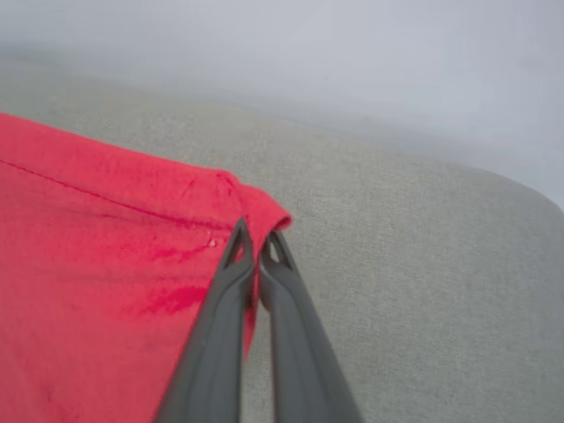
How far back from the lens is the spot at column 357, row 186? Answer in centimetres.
33

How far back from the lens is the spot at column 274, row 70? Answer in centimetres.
46

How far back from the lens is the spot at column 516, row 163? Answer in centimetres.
53

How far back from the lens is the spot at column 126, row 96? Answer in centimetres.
36

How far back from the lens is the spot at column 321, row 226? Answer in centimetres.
30

